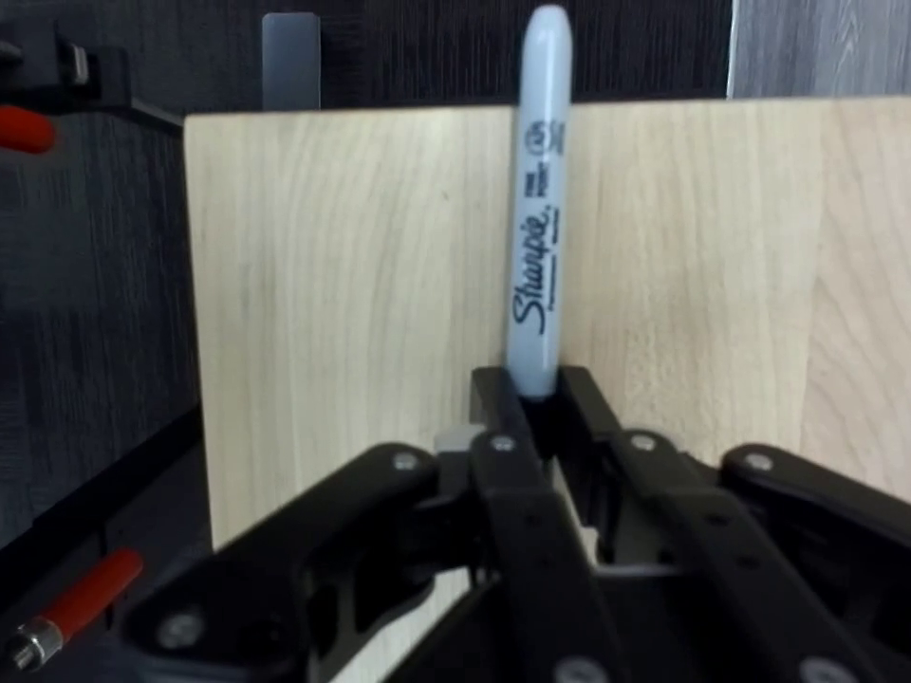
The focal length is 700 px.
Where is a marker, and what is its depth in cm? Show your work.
Position in the image: (532, 338)
Endpoints: (514, 201), (564, 203)
Size in pixels = √((564 − 514)² + (203 − 201)²) = 50 px
Real size ≈ 1.1 cm
Depth = focal length × real size ÷ size in pixels = 700 × 1.1 ÷ 50 = 15.4 cm
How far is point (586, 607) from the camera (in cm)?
7.8
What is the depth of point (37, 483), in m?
1.177
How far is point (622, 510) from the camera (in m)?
0.122
